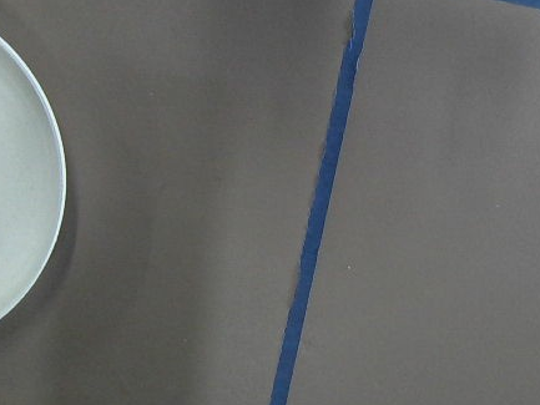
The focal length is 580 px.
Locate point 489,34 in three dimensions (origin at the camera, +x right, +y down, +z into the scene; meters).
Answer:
(0.127, -0.097, 0.323)

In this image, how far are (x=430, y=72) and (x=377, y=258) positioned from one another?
0.114 metres

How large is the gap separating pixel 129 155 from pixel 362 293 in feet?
0.531

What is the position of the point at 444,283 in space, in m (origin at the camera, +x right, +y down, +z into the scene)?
(0.106, 0.049, 0.344)

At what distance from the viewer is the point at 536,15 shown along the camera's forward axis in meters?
0.320

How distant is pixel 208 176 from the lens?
1.129ft

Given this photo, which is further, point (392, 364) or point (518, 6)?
point (392, 364)

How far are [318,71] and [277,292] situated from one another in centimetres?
13.4

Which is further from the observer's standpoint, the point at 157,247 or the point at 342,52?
the point at 157,247

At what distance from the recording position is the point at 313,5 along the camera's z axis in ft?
1.074

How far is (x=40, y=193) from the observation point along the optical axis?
34.6 cm

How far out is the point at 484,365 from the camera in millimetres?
349

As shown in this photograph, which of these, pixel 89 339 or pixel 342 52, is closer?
pixel 342 52

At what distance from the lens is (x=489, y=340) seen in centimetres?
34.7

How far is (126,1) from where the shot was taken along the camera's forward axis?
0.334 m

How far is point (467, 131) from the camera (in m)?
0.331

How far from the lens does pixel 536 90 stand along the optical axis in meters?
0.326

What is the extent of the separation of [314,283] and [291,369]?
0.056m

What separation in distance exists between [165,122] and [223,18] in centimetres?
7.0

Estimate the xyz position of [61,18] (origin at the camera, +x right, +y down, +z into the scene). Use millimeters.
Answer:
(-120, -106, 338)

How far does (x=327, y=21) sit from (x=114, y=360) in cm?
24.1
